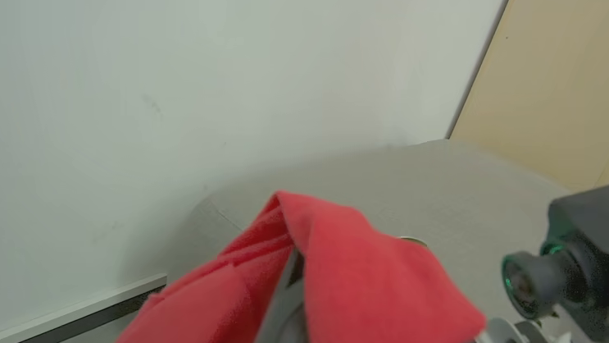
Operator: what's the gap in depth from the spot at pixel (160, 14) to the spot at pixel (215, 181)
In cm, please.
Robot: 21.7 cm.
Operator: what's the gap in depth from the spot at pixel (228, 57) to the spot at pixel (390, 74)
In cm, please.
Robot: 41.6 cm.
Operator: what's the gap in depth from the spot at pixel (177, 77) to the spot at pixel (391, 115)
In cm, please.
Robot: 58.4 cm.
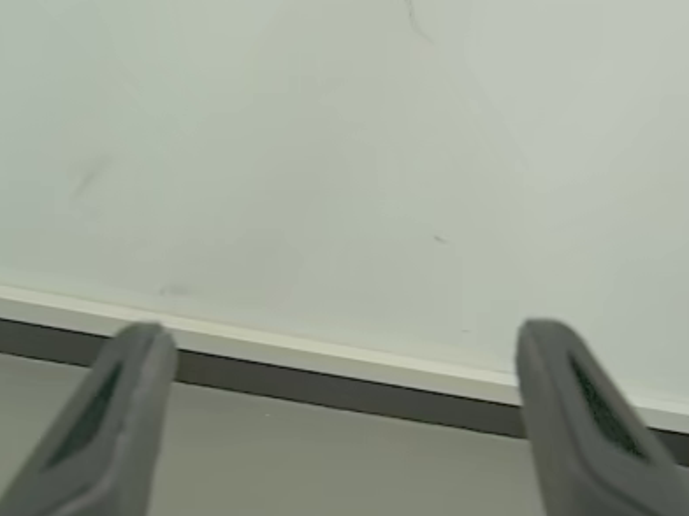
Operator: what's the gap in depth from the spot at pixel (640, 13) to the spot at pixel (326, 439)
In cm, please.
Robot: 16.4 cm.
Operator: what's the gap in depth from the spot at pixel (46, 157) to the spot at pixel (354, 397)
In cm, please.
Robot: 14.1 cm.
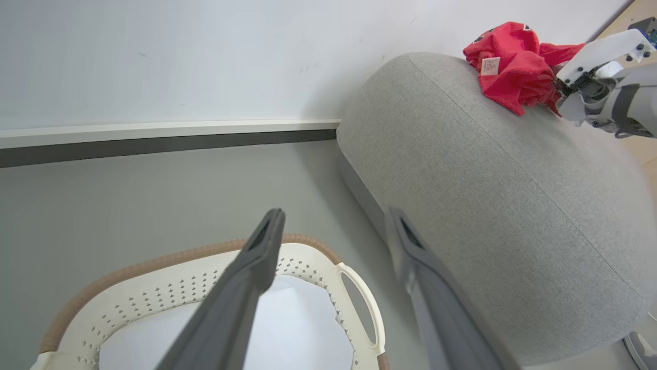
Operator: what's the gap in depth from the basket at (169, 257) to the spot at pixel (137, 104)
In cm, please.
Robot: 15.5 cm.
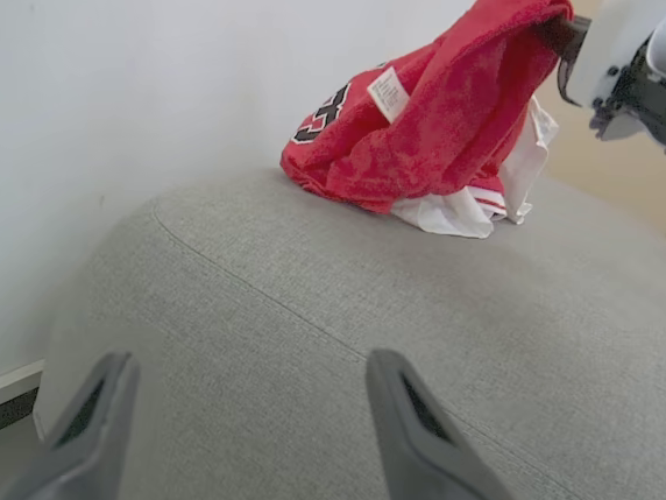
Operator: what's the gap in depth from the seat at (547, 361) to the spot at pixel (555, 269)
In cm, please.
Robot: 12.6 cm.
